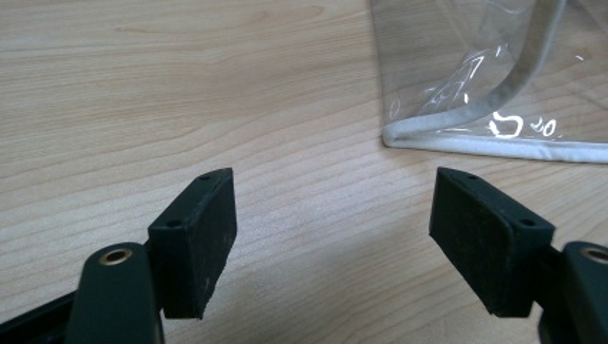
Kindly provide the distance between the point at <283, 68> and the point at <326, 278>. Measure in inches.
I get 5.5 inches.
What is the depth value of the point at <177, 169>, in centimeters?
Approximately 16.5 centimeters.
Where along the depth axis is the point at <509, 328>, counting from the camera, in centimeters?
Estimated at 17.0 centimeters.
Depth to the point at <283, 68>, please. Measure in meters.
I'd estimate 0.212 meters.
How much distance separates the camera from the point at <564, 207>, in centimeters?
About 20.4 centimeters from the camera.
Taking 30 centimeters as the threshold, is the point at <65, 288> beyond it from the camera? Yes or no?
No.
